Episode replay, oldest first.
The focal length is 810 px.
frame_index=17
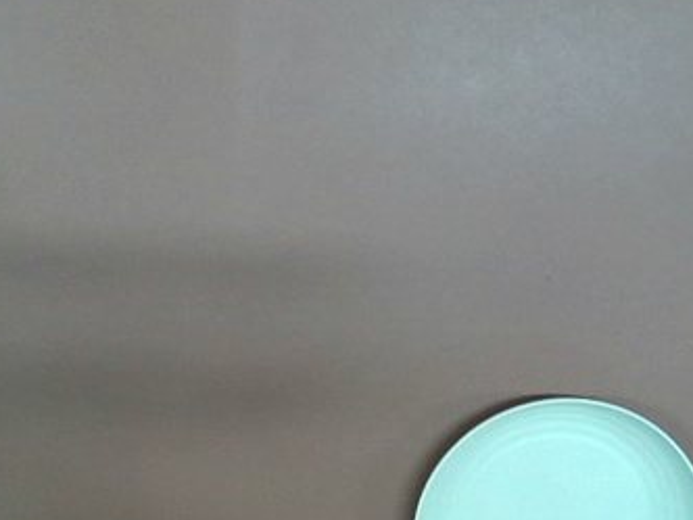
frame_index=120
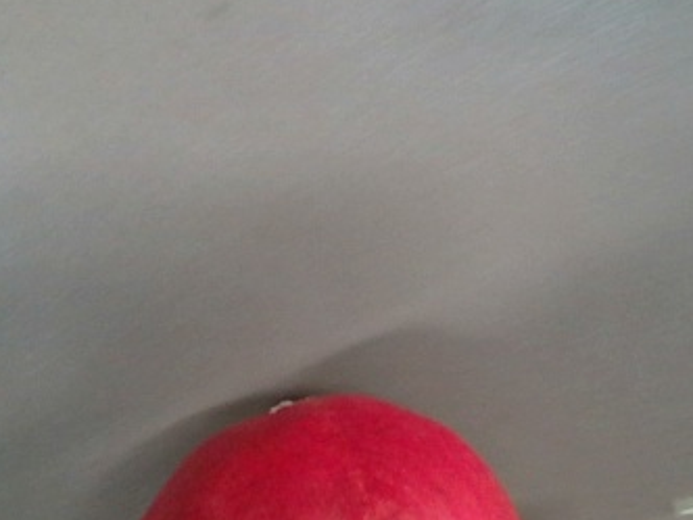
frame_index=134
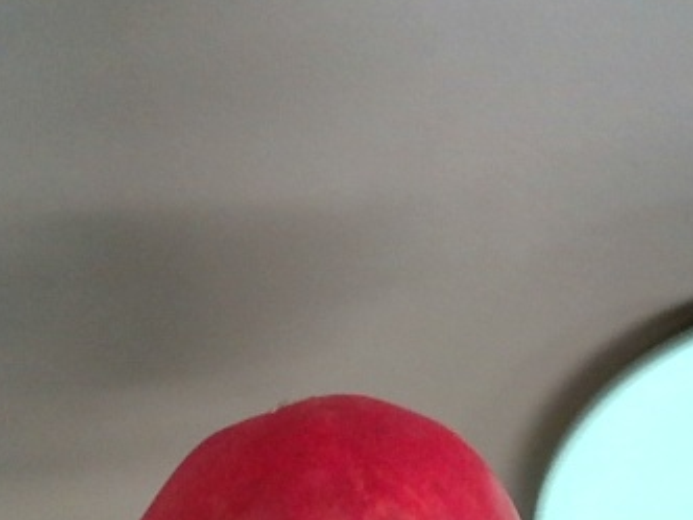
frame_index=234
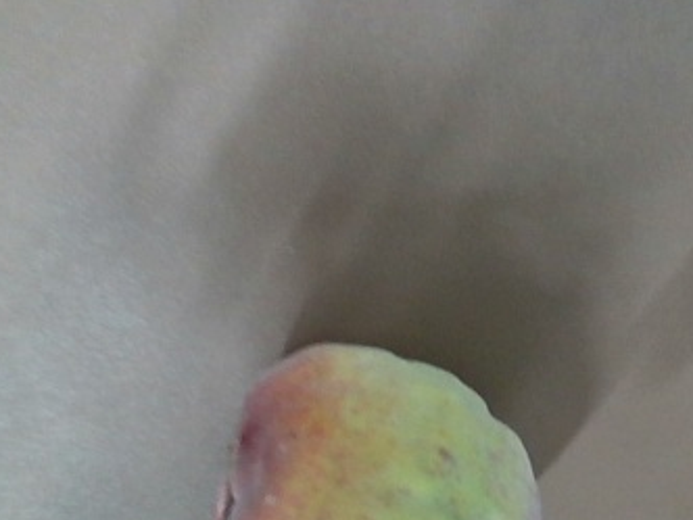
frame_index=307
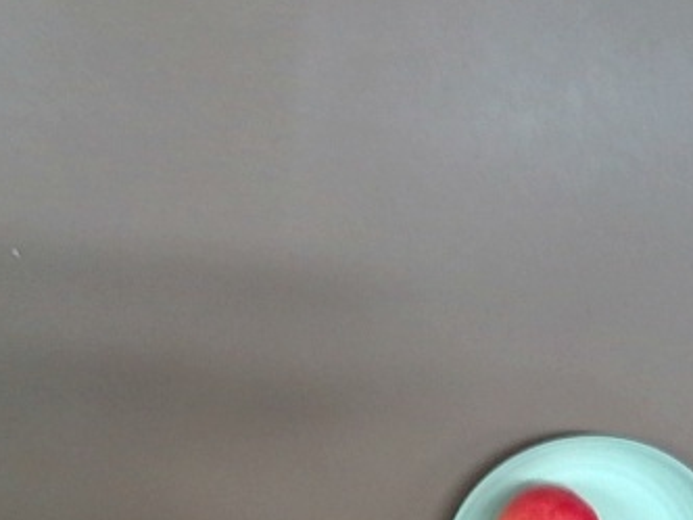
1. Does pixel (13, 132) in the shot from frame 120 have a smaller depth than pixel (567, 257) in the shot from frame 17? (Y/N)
Y
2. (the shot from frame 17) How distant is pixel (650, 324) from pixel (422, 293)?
approx. 0.171 meters
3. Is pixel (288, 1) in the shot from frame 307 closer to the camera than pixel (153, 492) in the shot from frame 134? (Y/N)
N
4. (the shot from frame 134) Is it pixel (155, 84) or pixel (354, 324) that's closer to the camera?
pixel (155, 84)
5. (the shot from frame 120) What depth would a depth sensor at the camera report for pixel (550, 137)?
approx. 0.170 meters
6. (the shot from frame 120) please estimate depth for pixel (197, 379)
approx. 0.177 meters
